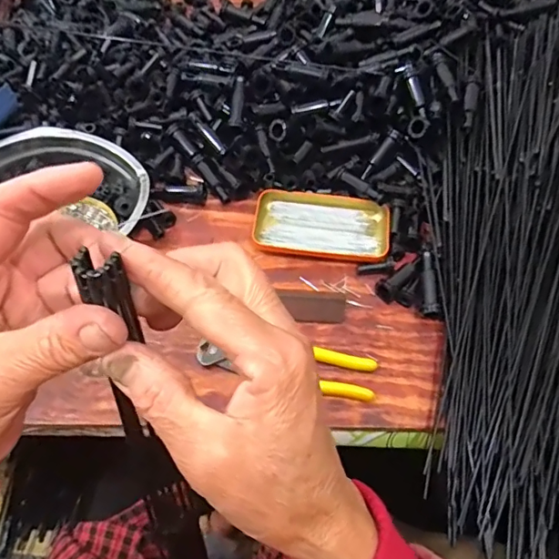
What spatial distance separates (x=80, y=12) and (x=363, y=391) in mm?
656

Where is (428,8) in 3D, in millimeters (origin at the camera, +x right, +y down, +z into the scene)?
(192, -349, 655)

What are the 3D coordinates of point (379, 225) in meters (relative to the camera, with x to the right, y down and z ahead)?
(0.112, -0.061, 0.569)

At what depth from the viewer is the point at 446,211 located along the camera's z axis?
0.547 metres

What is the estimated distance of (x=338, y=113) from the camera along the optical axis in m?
0.592

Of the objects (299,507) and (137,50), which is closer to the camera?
(299,507)

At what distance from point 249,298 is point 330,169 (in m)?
0.410

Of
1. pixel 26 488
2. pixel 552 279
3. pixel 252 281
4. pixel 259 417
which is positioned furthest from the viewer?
pixel 26 488

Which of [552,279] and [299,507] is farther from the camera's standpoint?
[552,279]

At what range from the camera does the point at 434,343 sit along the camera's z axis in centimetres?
50.1

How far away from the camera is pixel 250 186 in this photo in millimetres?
591

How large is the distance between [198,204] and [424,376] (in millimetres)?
314

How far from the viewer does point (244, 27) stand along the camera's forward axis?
2.389 feet

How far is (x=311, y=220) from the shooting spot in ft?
1.894

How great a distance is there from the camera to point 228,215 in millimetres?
590

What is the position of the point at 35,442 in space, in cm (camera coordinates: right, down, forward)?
(-55.4, 36.8, 115.3)

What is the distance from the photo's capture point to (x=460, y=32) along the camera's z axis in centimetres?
62.6

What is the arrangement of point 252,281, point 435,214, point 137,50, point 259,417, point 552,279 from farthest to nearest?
point 137,50 → point 435,214 → point 552,279 → point 252,281 → point 259,417

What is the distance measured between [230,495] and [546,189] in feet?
1.554

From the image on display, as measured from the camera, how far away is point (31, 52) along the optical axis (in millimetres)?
618

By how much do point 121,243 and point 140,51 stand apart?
52.0 centimetres

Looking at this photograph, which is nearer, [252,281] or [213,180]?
[252,281]

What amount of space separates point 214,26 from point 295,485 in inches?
27.40
